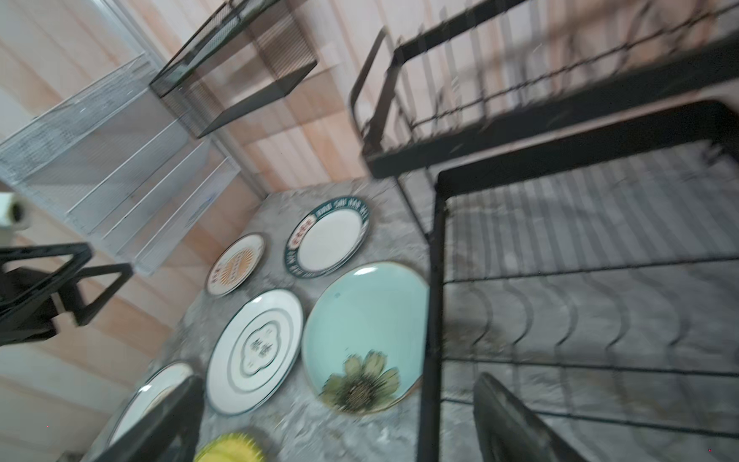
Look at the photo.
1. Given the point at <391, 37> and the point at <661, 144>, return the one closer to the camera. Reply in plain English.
The closer one is the point at <661, 144>.
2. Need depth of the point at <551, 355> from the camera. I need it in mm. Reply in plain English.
294 mm.
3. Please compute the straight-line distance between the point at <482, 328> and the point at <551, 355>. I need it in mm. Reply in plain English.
Just about 64 mm.
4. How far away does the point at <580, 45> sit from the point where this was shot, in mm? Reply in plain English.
I'd say 402 mm.
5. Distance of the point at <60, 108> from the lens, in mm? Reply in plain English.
Looks like 433 mm.
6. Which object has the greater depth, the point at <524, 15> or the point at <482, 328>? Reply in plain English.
The more distant is the point at <524, 15>.
